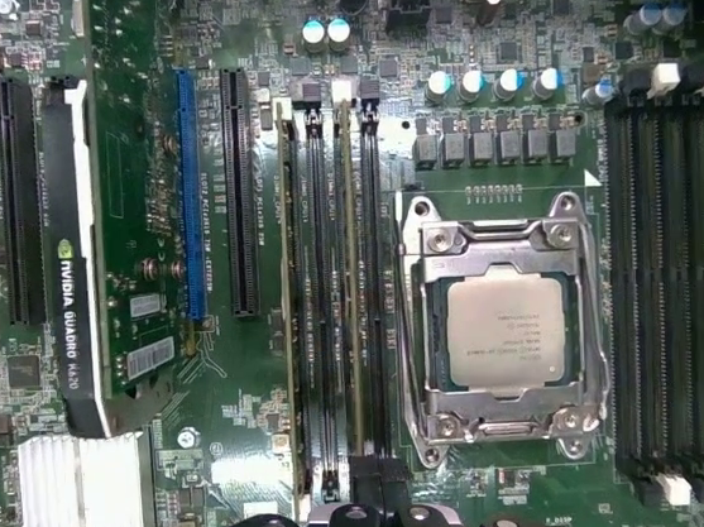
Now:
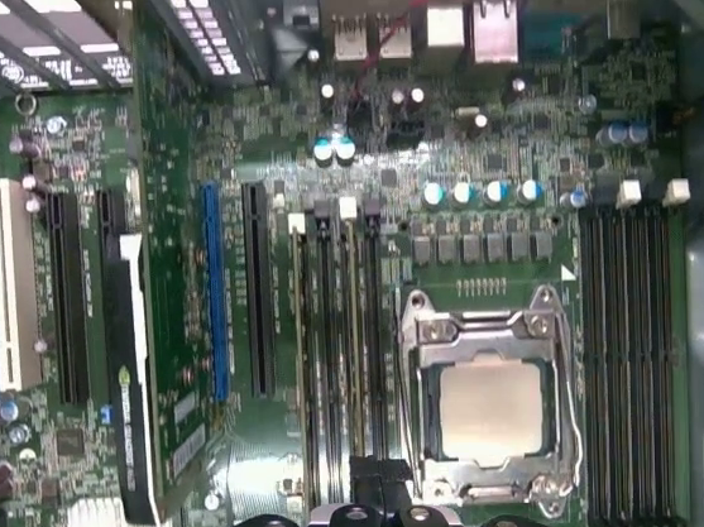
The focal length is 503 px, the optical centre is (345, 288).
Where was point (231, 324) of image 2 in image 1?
[209, 236]
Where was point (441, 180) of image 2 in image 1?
[448, 70]
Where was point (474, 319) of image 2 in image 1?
[486, 228]
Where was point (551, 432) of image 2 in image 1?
[574, 359]
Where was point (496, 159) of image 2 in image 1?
[510, 48]
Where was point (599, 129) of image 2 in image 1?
[628, 14]
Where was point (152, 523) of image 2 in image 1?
[101, 434]
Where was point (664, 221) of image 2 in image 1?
[702, 117]
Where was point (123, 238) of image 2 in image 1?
[68, 91]
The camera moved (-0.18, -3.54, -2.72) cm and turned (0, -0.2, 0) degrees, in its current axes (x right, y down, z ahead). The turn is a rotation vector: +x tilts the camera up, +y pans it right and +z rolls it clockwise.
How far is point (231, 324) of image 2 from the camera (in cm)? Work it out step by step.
Same point in image 1: (209, 236)
Lens distortion: small
Without the rotation = (209, 236) rotated by (0, 0.2, 0) degrees = (211, 236)
Shift in y = 236 - 324 = -88 px
Pixels from centre = 236 - 288 = -52 px
Depth = (focal length * move down - pixels from centre * move ahead) / shift = (503 * (-3.54) - (-52) * (-2.72)) / (-88) = (-1780.62 - 141.44) / (-88) = -1922.06 / (-88) = 21.8 cm
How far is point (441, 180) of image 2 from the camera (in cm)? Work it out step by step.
Same point in image 1: (448, 70)
Lens distortion: small
Without the rotation = (448, 70) rotated by (0, 0.2, 0) degrees = (450, 70)
Shift in y = 70 - 180 = -110 px
Pixels from centre = 70 - 288 = -218 px
Depth = (focal length * move down - pixels from centre * move ahead) / shift = (503 * (-3.54) - (-218) * (-2.72)) / (-110) = (-1780.62 - 592.96) / (-110) = -2373.58 / (-110) = 21.6 cm
